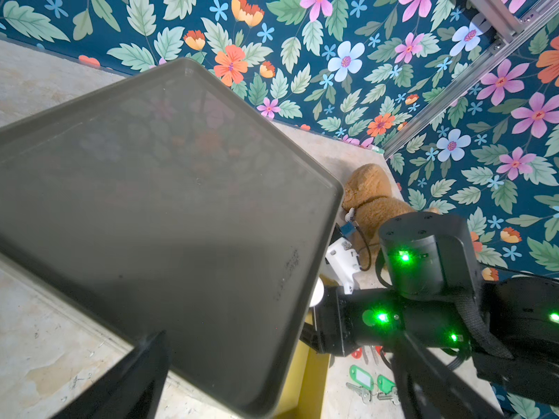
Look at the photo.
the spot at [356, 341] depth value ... 240 mm
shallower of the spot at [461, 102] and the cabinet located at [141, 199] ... The cabinet located at [141, 199]
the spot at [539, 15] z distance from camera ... 516 mm
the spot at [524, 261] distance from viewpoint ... 533 mm
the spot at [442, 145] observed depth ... 701 mm
